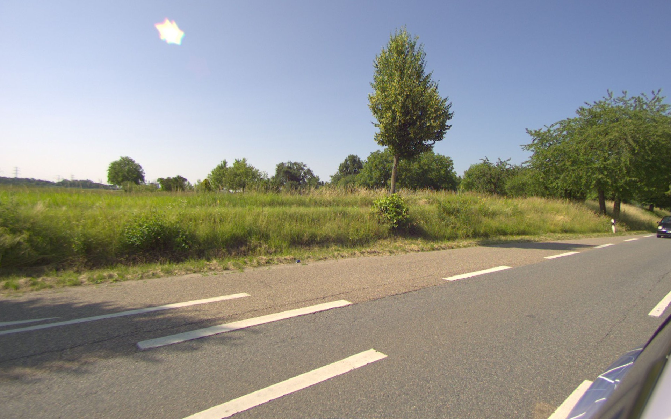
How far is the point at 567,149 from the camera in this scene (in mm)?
30735

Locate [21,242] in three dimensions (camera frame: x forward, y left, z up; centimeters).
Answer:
(781, 697, -80)

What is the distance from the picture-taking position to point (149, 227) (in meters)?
9.24

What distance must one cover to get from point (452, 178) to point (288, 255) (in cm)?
7601

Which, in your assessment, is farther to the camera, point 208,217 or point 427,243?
point 427,243

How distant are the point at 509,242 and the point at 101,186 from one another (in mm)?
17984

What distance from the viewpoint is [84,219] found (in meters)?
9.12

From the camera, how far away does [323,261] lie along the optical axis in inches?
392

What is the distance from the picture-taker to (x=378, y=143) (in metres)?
14.6

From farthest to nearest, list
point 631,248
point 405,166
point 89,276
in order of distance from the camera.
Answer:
point 405,166 > point 631,248 > point 89,276

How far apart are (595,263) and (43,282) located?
44.3ft

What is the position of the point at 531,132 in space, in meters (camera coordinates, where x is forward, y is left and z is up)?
(34.43, -19.90, 7.02)

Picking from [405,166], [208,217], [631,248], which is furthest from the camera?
[405,166]

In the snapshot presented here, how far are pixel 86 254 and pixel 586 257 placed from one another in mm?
14726

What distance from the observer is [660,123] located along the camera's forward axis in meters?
27.2

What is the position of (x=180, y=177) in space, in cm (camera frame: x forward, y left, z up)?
(5742, 2483, 439)

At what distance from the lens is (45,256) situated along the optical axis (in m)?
7.81

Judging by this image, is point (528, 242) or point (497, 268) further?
point (528, 242)

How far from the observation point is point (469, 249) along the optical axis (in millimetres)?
13169

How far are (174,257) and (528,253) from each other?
1149 centimetres

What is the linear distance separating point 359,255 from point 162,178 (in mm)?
55662

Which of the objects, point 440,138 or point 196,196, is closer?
point 440,138

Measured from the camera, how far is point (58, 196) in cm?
1300
